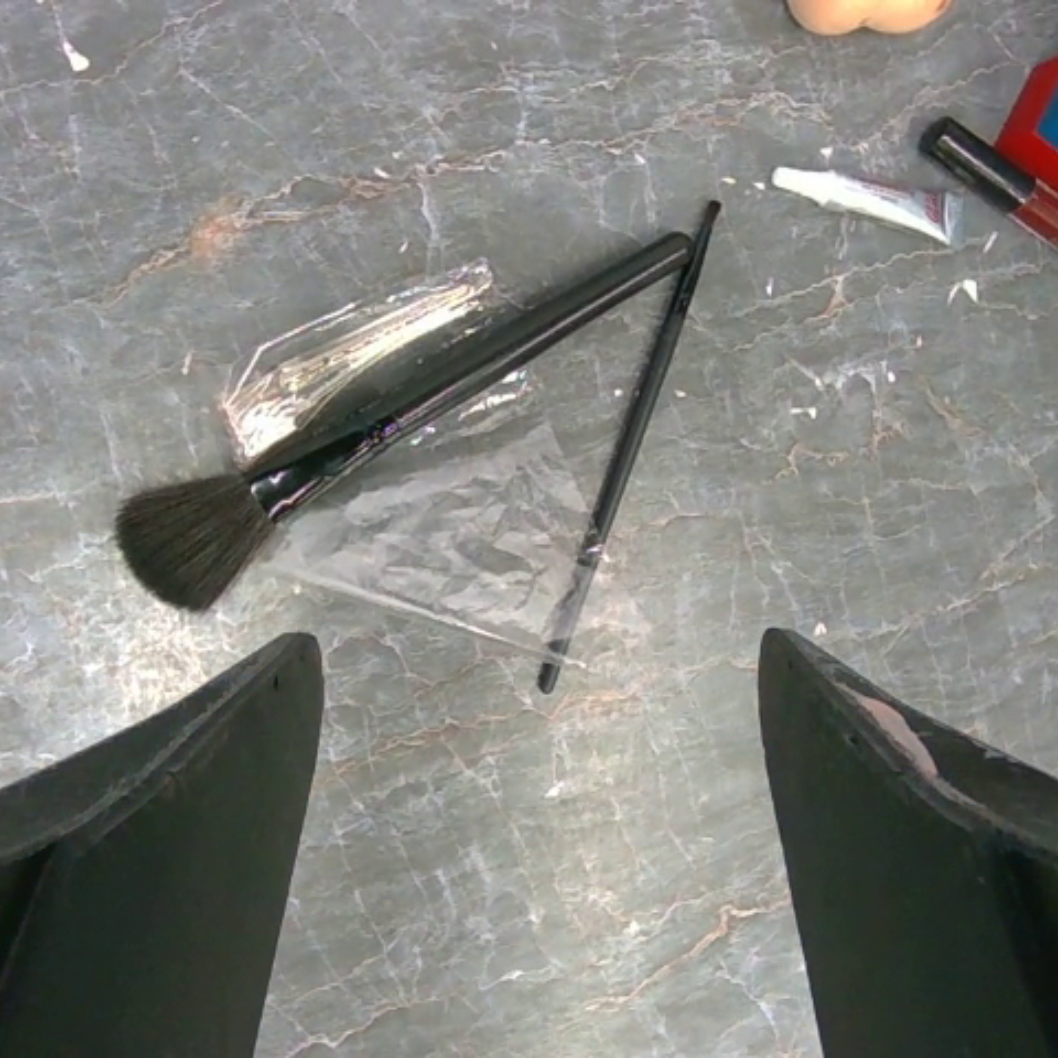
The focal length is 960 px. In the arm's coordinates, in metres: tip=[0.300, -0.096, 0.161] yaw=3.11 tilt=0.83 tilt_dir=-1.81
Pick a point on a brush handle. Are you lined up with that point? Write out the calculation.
Brush handle: pixel (490, 353)
Going straight down, the gripper lands at: (436, 555)
Gap right in the image ≈ 0.016 m
Gap up in the image ≈ 0.061 m
Image right, in the arm's axes = (cos(yaw), sin(yaw)) = (cos(3.11), sin(3.11)) = (-1.000, 0.032)
Image up, in the arm's axes = (-sin(yaw), cos(yaw)) = (-0.032, -1.000)
Move = gap right * image right + gap up * image up = 0.016 * (-1.000, 0.032) + 0.061 * (-0.032, -1.000) = (-0.018, -0.060) m
Goal = tip + move = (0.300, -0.096) + (-0.018, -0.060) = (0.282, -0.156) m
Length of the move = sqrt((-0.018)^2 + (-0.060)^2) = 0.063 m
Lined up (within 0.02 m)? 0.063 >= 0.02, so no
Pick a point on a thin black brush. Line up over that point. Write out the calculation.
Thin black brush: pixel (646, 395)
Going straight down, the gripper lands at: (436, 555)
Gap right in the image ≈ 0.066 m
Gap up in the image ≈ 0.049 m
Image right, in the arm's axes = (cos(yaw), sin(yaw)) = (cos(3.11), sin(3.11)) = (-1.000, 0.032)
Image up, in the arm's axes = (-sin(yaw), cos(yaw)) = (-0.032, -1.000)
Move = gap right * image right + gap up * image up = 0.066 * (-1.000, 0.032) + 0.049 * (-0.032, -1.000) = (-0.068, -0.047) m
Goal = tip + move = (0.300, -0.096) + (-0.068, -0.047) = (0.232, -0.143) m
Length of the move = sqrt((-0.068)^2 + (-0.047)^2) = 0.083 m
Lined up before the move (within 0.02 m)? 0.083 >= 0.02, so no
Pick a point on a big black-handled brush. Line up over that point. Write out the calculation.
Big black-handled brush: pixel (199, 523)
Going straight down, the gripper lands at: (436, 555)
Gap right in the image ≈ -0.067 m
Gap up in the image ≈ 0.013 m
Image right, in the arm's axes = (cos(yaw), sin(yaw)) = (cos(3.11), sin(3.11)) = (-1.000, 0.032)
Image up, in the arm's axes = (-sin(yaw), cos(yaw)) = (-0.032, -1.000)
Move = gap right * image right + gap up * image up = -0.067 * (-1.000, 0.032) + 0.013 * (-0.032, -1.000) = (0.067, -0.015) m
Goal = tip + move = (0.300, -0.096) + (0.067, -0.015) = (0.367, -0.111) m
Length of the move = sqrt(0.067^2 + (-0.015)^2) = 0.069 m
Lined up before the move (within 0.02 m)? 0.069 >= 0.02, so no
